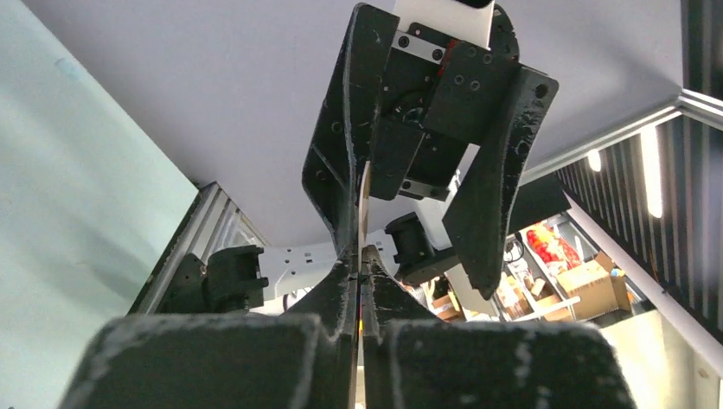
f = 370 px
Along the viewing axis, the spot at pixel (521, 193) lies beyond the spot at pixel (497, 72) by 734 mm.
Along the viewing axis, the spot at pixel (211, 233) lies beyond the spot at pixel (543, 116) by 494 mm.
Along the viewing axis, the spot at pixel (47, 184) lies beyond the spot at pixel (482, 105) by 234 mm.
The camera sees the spot at pixel (603, 289) at a depth of 3736 mm.
The direct distance between the spot at pixel (211, 233) and the spot at pixel (521, 193) works out to 731 mm.
The straight-line distance between the spot at pixel (482, 105) and the spot at pixel (603, 289) is 4359 mm.
